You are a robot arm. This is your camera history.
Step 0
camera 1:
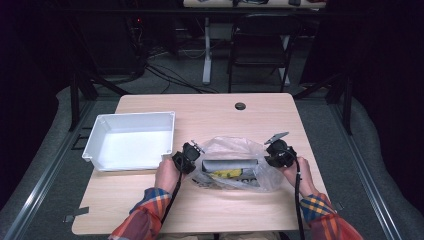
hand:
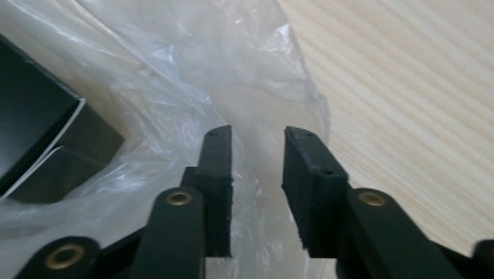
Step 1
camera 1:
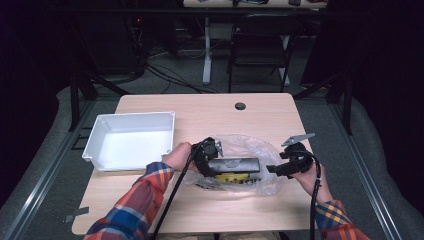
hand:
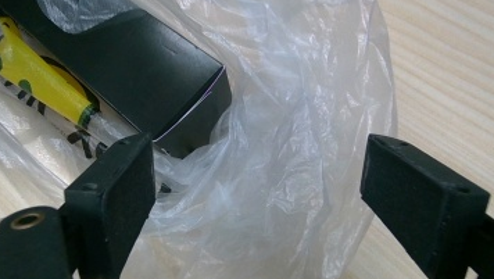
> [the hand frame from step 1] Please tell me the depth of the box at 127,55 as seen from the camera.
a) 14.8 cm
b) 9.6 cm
a)
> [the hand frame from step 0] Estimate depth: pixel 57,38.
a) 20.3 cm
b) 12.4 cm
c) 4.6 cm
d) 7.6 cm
b)
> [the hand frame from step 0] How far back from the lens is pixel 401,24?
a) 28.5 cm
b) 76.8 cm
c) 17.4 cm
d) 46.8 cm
c)
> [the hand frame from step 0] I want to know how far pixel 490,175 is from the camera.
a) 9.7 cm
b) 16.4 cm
b)
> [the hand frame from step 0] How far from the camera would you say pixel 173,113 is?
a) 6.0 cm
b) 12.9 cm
b)
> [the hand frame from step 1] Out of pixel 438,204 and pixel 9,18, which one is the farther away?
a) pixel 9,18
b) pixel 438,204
a)
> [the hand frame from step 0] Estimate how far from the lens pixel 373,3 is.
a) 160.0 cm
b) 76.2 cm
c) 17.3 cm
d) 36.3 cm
c)
